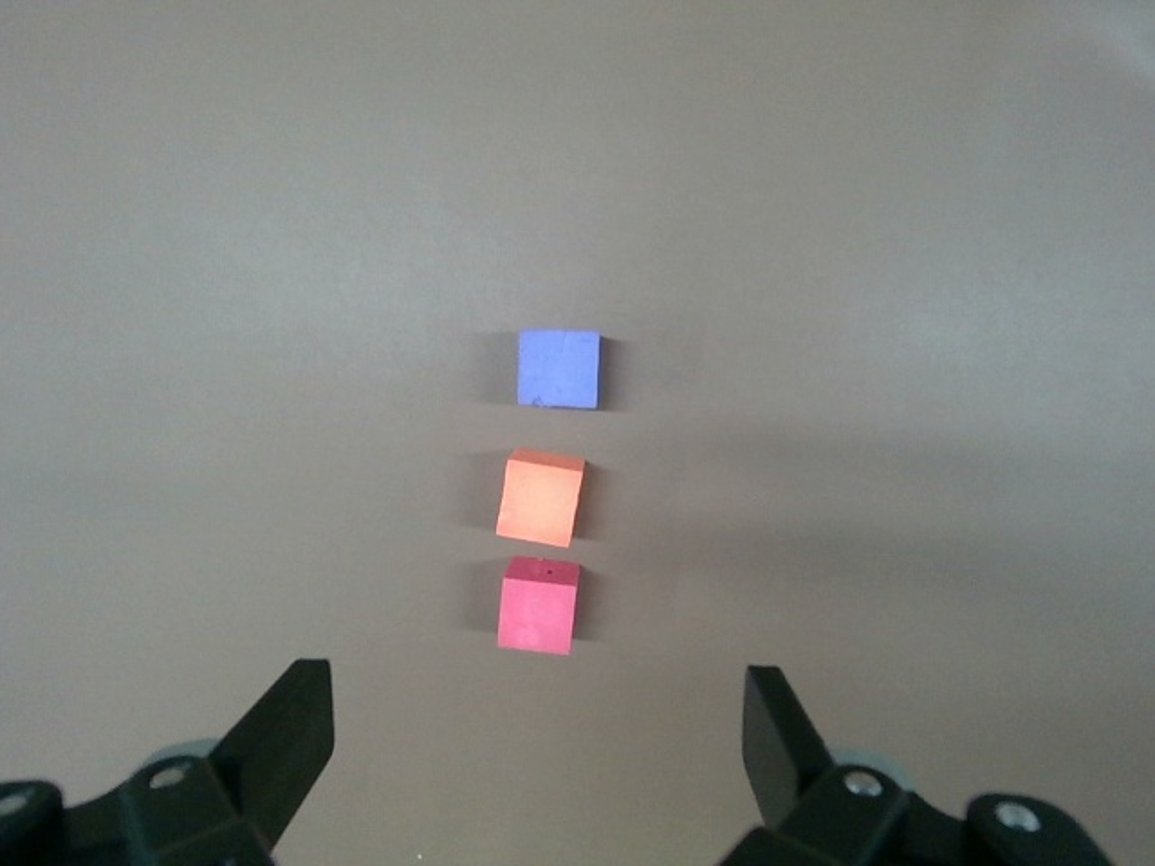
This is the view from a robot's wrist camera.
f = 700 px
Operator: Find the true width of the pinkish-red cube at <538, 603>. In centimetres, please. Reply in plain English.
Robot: The real-world width of the pinkish-red cube at <538, 603> is close to 6.1 centimetres.
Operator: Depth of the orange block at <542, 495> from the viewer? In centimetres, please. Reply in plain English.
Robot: The camera sees the orange block at <542, 495> at a depth of 55.8 centimetres.
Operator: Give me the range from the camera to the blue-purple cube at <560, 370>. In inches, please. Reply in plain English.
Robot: Relative to the camera, the blue-purple cube at <560, 370> sits at a depth of 21.4 inches.
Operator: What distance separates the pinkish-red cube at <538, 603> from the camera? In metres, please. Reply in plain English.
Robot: The pinkish-red cube at <538, 603> lies at roughly 0.566 metres from the camera.
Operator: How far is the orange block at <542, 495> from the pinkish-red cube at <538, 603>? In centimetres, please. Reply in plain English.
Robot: The segment joining the orange block at <542, 495> and the pinkish-red cube at <538, 603> has a length of 8.9 centimetres.
